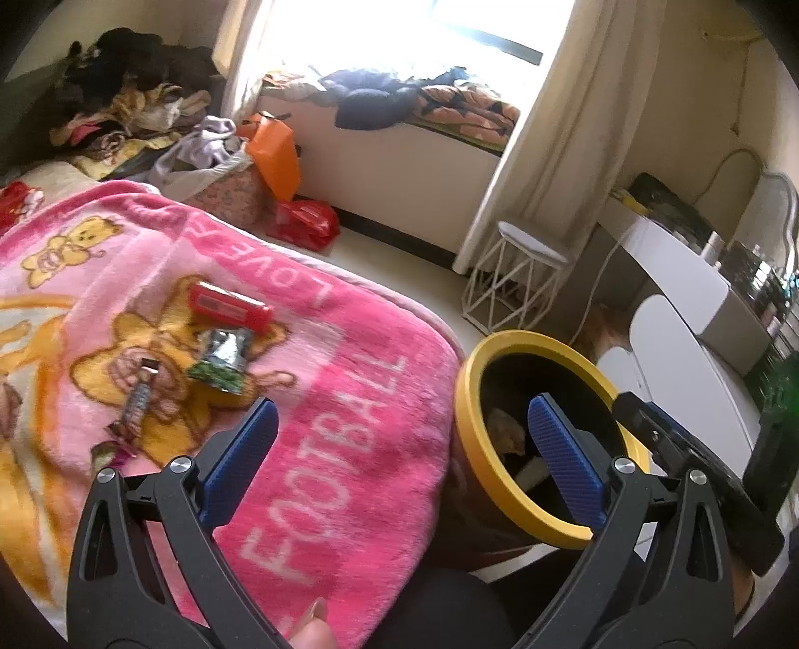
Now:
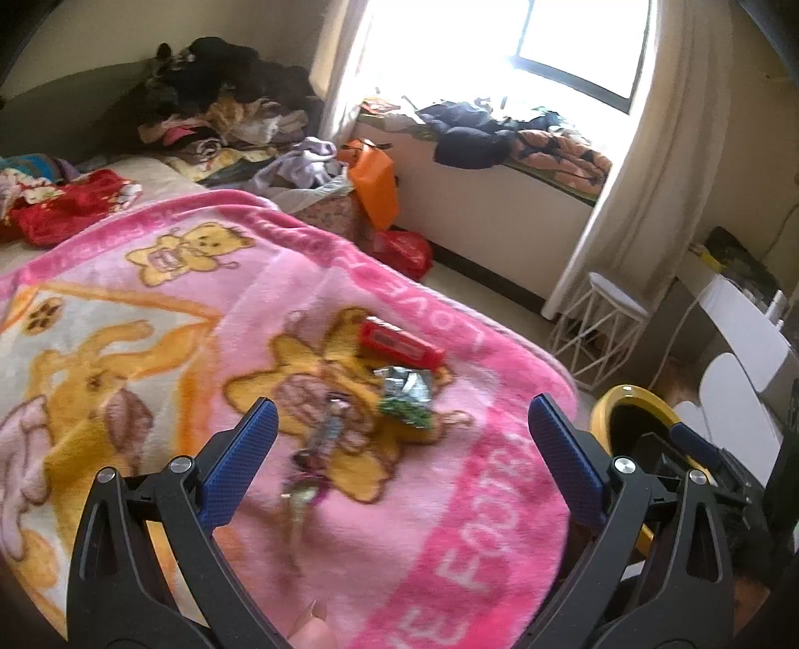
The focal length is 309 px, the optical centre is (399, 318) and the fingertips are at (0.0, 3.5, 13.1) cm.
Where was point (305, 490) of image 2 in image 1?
[104, 455]
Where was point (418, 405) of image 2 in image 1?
[224, 366]
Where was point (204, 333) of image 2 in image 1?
[61, 321]
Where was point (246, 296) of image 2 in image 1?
[98, 280]
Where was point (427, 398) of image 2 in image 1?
[236, 359]
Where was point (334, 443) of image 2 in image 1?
[144, 411]
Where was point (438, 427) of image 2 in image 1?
[251, 390]
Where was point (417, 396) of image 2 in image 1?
[226, 357]
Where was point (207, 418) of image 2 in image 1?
[56, 398]
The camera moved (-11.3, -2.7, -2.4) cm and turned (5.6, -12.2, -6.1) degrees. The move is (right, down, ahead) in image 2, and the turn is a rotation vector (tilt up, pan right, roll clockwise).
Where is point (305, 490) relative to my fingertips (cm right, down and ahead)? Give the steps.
Same point in image 1: (104, 455)
Lens distortion: too large to triangulate
Depth by eye: about 16.7 cm
Right of the camera: about -6.0 cm
Down from the camera: about 10.9 cm
Offset = (right, down, depth) - fingertips = (-6.0, 10.9, 16.7) - (0.0, 3.5, 13.1) = (-6.0, 7.4, 3.6) cm
Between the fingers? no
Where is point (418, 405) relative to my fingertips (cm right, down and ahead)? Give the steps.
Same point in image 1: (224, 366)
Lens distortion: too large to triangulate
Depth by eye: about 26.3 cm
Right of the camera: about 1.7 cm
Down from the camera: about 7.6 cm
Offset = (right, down, depth) - fingertips = (1.7, 7.6, 26.3) - (0.0, 3.5, 13.1) = (1.7, 4.1, 13.2) cm
Between the fingers? no
